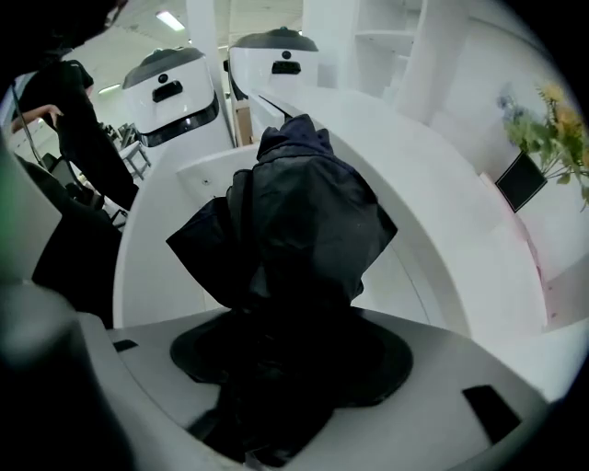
Operator: Give a pixel on a black folded umbrella, and its distance along the optical axis in cm.
Robot: [294, 211], 6.6 centimeters
